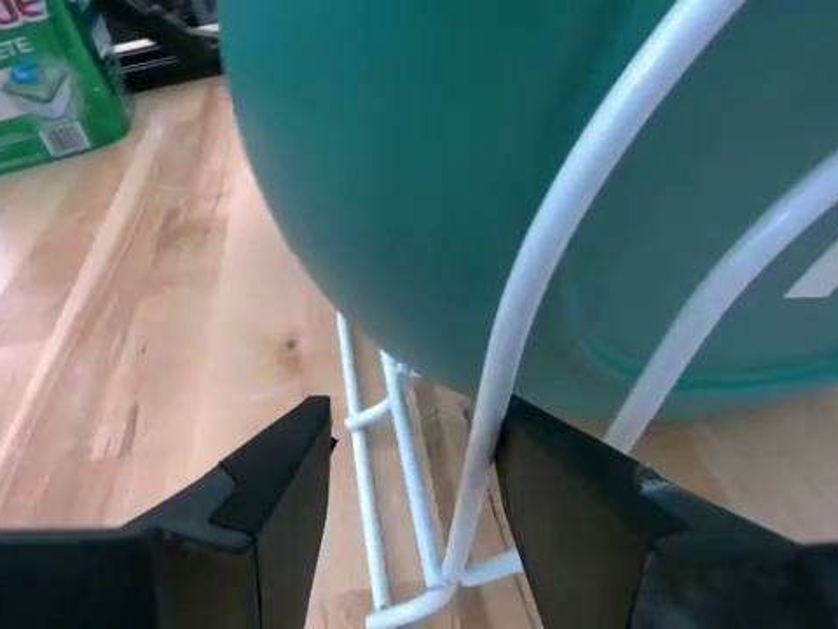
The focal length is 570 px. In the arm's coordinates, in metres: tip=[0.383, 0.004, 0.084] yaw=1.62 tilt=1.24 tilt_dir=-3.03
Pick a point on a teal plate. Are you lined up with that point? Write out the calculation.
Teal plate: pixel (500, 158)
Going straight down, the gripper lands at: (452, 595)
Offset right in the image ≈ 0.019 m
Offset up in the image ≈ 0.006 m
Image right, in the arm's axes = (cos(yaw), sin(yaw)) = (cos(1.62), sin(1.62)) = (-0.049, 0.999)
Image up, in the arm's axes = (-sin(yaw), cos(yaw)) = (-0.999, -0.049)
Move = offset right × image right + offset up × image up = 0.019 × (-0.049, 0.999) + 0.006 × (-0.999, -0.049) = (-0.007, 0.019) m
Target = tip + move = (0.383, 0.004) + (-0.007, 0.019) = (0.376, 0.023) m
Distance to move = √((-0.007)² + 0.019²) = 0.02025 m
Lined up (within 0.02 m)? 0.02025 ≥ 0.02, so no
